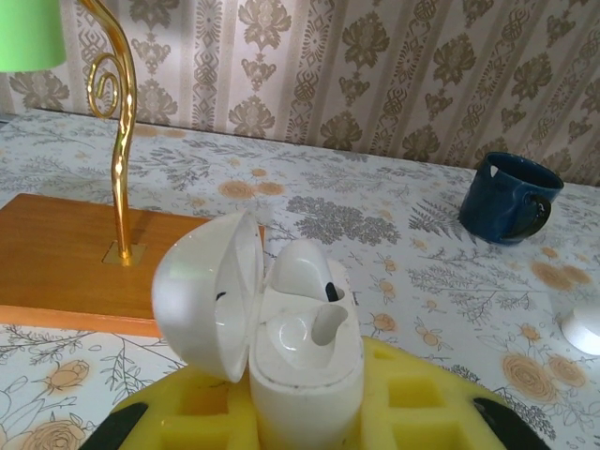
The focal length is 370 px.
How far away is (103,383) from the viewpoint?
0.21 m

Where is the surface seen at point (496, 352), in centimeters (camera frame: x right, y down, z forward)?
(15.8, 10.4, 29.6)

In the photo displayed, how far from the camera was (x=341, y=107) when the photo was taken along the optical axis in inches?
21.95

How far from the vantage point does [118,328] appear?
23.8cm

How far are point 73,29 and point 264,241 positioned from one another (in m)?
0.38

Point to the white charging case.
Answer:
[305,347]

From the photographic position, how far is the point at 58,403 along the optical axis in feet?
0.66

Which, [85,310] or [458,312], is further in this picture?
[458,312]

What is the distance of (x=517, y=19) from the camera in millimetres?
518

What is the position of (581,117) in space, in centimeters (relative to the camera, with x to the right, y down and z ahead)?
(48.3, -18.7, 62.6)

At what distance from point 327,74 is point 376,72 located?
0.239 ft

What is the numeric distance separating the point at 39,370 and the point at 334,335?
22.3 centimetres

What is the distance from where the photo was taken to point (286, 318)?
69 mm

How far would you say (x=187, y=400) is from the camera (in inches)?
2.57

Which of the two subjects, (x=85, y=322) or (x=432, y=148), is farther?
(x=432, y=148)

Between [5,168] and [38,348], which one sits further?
[5,168]

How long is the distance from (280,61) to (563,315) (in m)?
0.46

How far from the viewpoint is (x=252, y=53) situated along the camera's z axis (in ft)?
1.64
